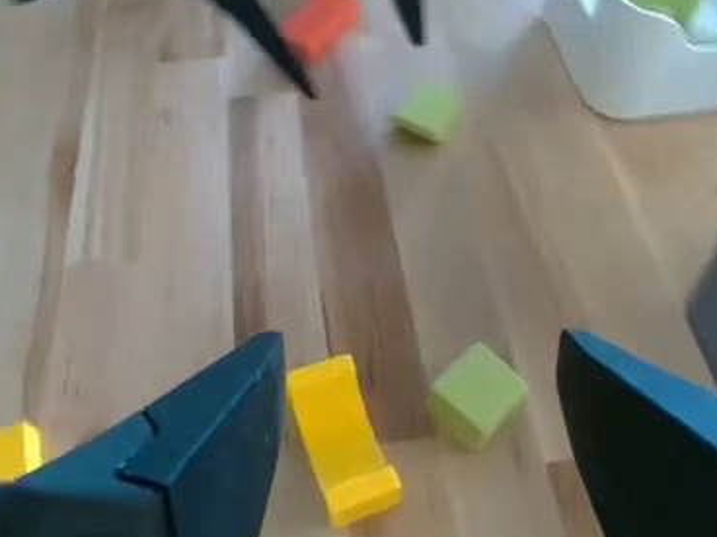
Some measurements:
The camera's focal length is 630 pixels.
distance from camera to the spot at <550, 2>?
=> 424 mm.
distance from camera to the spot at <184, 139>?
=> 384 mm.
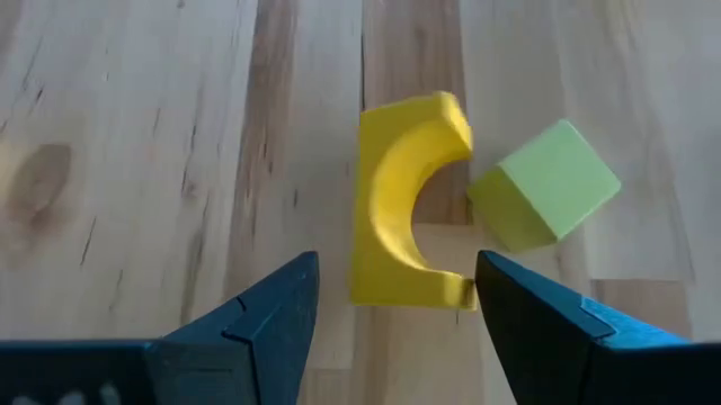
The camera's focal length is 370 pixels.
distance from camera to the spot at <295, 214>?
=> 133 mm.
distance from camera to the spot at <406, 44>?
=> 157 mm.
